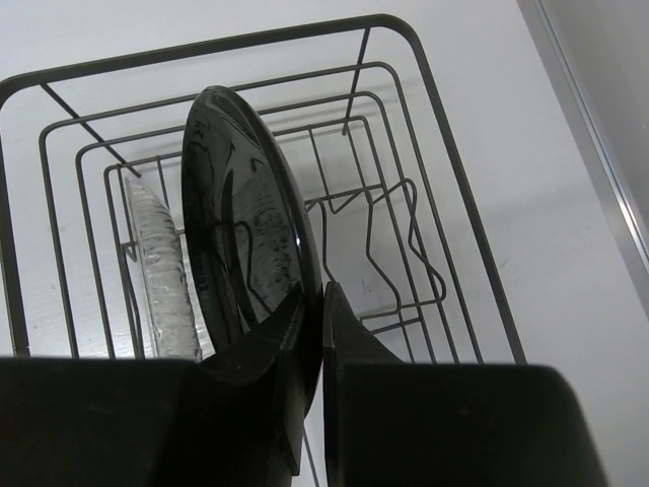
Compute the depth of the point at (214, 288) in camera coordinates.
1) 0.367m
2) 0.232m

2

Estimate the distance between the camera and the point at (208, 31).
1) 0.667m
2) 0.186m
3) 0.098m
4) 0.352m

4

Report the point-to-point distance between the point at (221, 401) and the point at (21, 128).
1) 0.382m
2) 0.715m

1

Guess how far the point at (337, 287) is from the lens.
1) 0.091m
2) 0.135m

2

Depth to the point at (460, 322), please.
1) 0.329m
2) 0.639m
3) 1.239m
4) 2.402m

1

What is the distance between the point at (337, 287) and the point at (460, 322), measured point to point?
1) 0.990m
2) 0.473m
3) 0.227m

3

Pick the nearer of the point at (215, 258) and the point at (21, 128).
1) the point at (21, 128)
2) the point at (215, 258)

2

